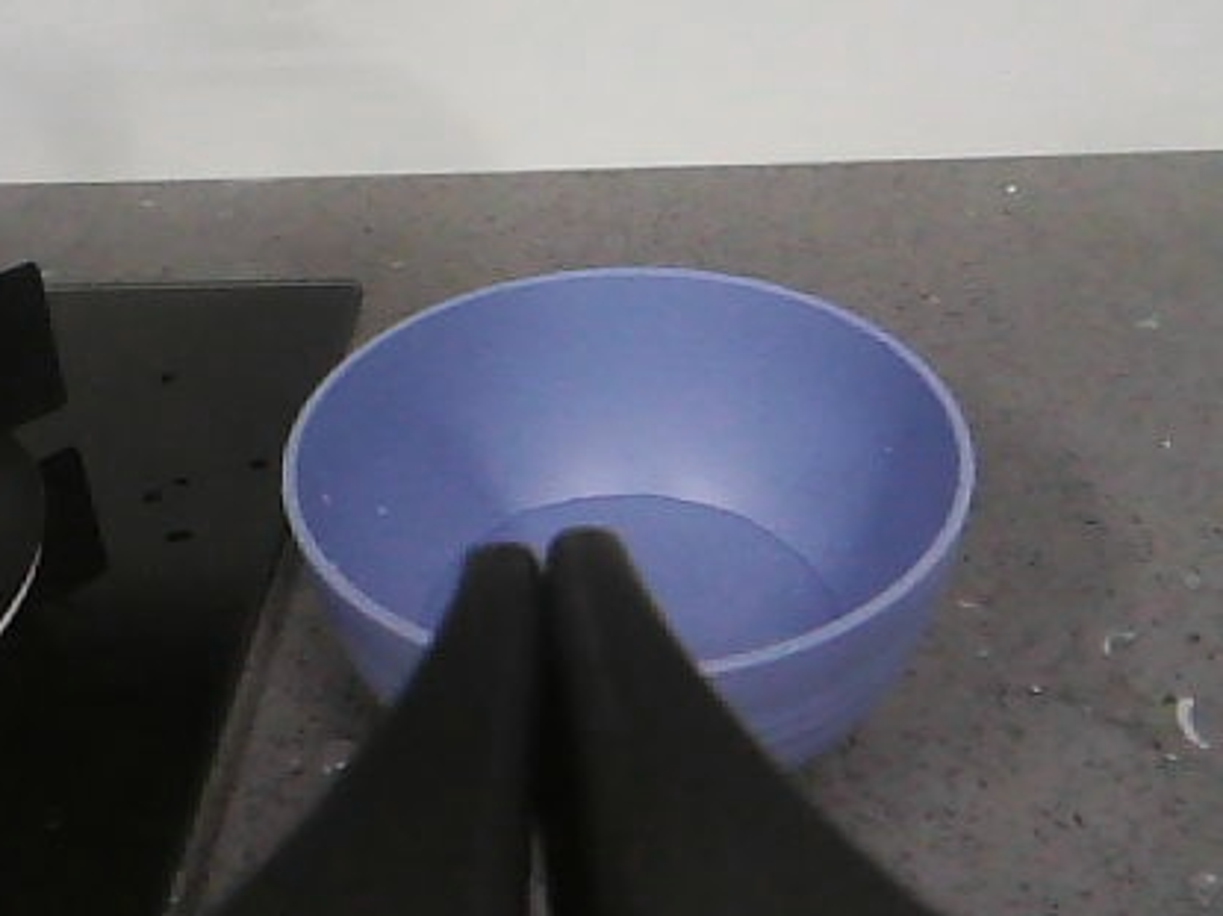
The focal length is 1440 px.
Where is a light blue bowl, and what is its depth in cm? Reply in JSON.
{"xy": [770, 458], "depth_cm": 38.4}
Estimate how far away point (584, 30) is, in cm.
59.1
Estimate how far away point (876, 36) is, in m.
0.590
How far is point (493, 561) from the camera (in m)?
0.108
